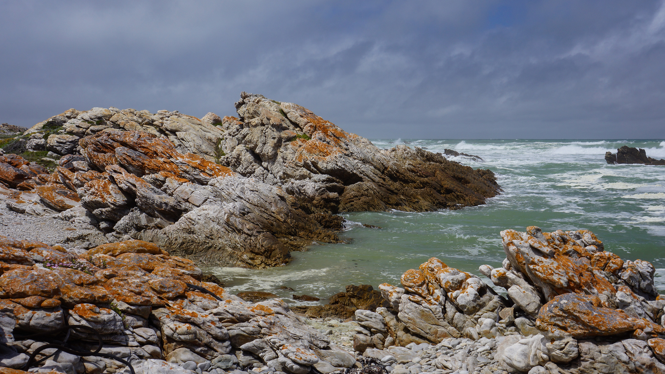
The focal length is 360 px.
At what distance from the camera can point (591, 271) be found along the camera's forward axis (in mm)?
7263

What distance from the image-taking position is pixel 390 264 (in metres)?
14.3

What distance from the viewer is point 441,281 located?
8.19m

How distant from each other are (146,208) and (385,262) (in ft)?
37.9

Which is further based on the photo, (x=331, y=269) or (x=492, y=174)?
(x=492, y=174)

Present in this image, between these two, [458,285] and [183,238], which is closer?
[458,285]

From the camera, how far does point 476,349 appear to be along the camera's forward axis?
6.67 m

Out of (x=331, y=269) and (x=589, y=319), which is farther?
(x=331, y=269)

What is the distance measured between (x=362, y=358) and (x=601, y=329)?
405 cm

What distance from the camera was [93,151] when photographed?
21.1 meters

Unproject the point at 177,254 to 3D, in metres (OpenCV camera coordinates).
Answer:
(-6.69, 2.90, 15.45)

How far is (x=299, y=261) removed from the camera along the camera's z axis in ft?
50.1

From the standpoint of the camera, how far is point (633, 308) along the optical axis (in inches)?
260

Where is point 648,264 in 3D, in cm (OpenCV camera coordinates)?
(700, 171, 788)

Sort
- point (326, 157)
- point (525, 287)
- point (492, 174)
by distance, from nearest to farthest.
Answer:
1. point (525, 287)
2. point (326, 157)
3. point (492, 174)

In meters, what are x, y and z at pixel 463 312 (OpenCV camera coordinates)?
(2.81, 2.70, 7.67)

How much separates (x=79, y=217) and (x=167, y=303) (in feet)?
50.4

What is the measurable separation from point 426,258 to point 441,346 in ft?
25.7

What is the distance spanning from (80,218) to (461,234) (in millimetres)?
19628

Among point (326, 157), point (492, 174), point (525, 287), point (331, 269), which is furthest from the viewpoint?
point (492, 174)

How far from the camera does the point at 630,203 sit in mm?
26204

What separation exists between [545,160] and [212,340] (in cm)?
6363

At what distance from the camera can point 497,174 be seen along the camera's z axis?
45.1 meters
